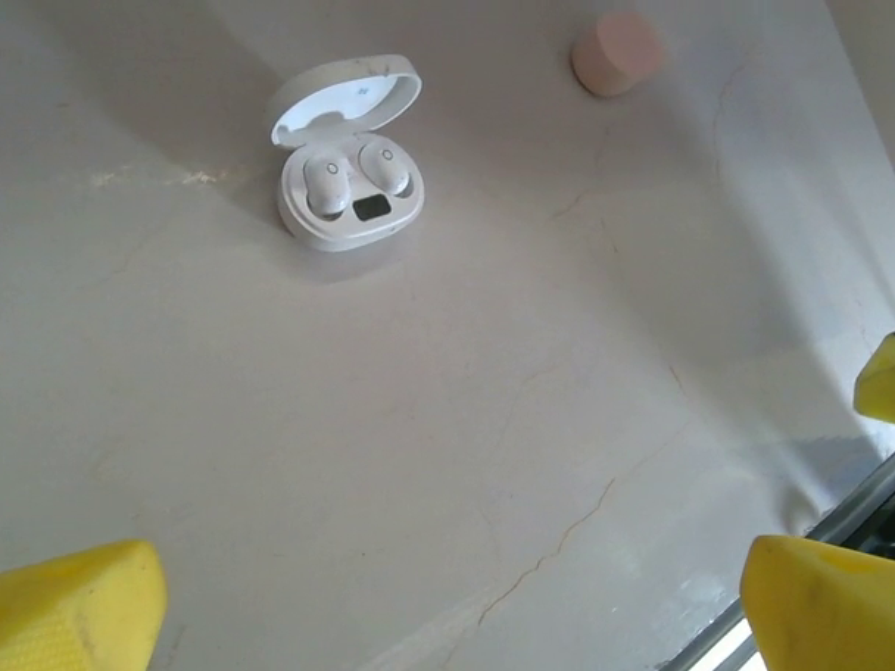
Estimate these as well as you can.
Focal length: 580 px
- Moving the gripper left: does that take it away from the small white rounded plastic earbud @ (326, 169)? Answer yes or no.
= No.
- In camera terms, the target is the white charging case @ (329, 111): what left/right, up/down and forward/back move should the small white rounded plastic earbud @ (326, 169) make to get there? I need it in cm.
= right by 0.2, up by 1.9, back by 0.5
